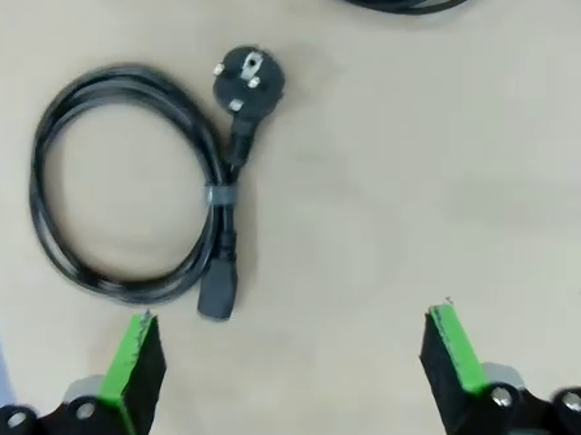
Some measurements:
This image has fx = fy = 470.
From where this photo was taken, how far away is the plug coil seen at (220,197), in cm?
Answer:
26.5 centimetres
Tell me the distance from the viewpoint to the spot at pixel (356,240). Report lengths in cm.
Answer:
27.6 centimetres
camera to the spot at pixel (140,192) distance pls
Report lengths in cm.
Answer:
29.6 centimetres
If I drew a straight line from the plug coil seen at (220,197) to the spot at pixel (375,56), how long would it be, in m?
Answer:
0.117 metres
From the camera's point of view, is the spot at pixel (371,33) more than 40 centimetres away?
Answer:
no
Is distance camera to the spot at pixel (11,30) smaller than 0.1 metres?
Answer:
no
